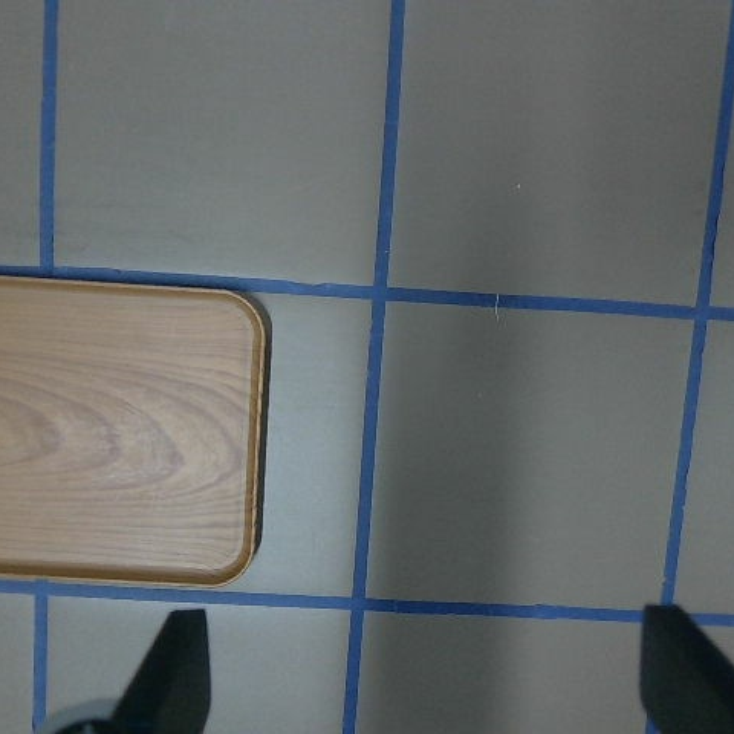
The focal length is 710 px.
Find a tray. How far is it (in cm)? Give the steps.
Pixel: (57, 430)
Edges: (56, 576), (72, 282)
Size in pixels = sqrt((72 - 56)^2 + (576 - 282)^2) = 294 px
Actual size ≈ 22.2 cm
Depth = focal length * actual size / size in pixels = 710 * 22.2 / 294 = 53.6 cm
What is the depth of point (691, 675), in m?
0.124
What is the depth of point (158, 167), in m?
0.507
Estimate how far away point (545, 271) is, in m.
0.522
